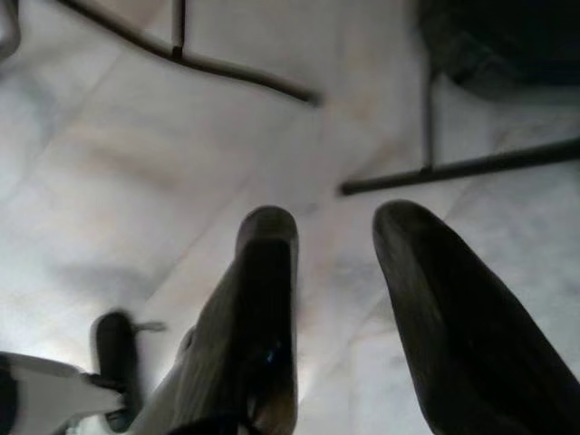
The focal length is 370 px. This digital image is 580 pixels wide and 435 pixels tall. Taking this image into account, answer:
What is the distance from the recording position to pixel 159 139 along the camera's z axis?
0.628 m

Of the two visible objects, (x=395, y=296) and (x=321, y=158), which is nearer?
(x=395, y=296)

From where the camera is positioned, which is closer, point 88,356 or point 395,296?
point 395,296

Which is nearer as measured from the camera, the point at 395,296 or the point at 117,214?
the point at 395,296

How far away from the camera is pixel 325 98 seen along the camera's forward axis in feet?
2.062

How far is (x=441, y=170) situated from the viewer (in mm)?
456

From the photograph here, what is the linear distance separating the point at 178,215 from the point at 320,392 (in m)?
0.382

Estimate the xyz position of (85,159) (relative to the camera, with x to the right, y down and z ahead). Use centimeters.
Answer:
(-34.9, -9.1, 62.7)

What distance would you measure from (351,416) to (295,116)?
51.2cm

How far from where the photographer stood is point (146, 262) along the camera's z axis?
0.622 meters

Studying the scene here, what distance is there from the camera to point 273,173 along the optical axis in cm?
62.6

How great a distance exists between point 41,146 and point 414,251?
2.370 feet

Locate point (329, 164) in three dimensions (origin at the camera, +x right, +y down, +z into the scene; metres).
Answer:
(0.067, -0.082, 0.626)

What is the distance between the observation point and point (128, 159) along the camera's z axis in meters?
0.628

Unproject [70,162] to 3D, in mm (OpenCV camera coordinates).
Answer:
(-375, -85, 627)

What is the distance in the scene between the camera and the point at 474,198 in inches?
24.52

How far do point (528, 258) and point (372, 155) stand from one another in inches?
12.44

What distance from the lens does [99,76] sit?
24.69 inches

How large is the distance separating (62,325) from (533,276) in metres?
0.796

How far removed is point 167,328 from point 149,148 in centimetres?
30.7

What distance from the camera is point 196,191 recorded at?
0.626 metres
